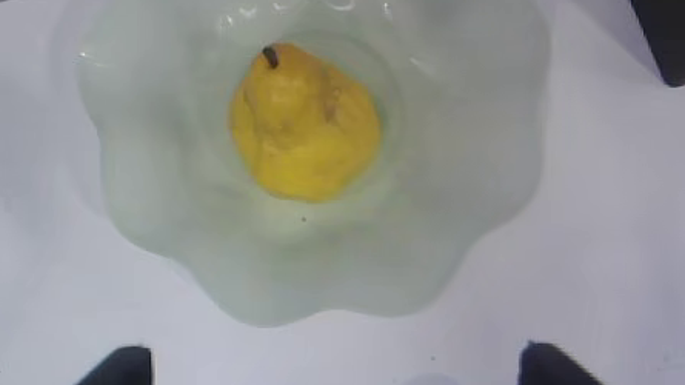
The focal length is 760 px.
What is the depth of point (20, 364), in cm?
38.4
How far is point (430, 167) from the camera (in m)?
0.387
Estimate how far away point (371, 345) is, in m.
0.384
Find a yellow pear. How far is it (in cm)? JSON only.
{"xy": [304, 117], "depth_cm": 32.5}
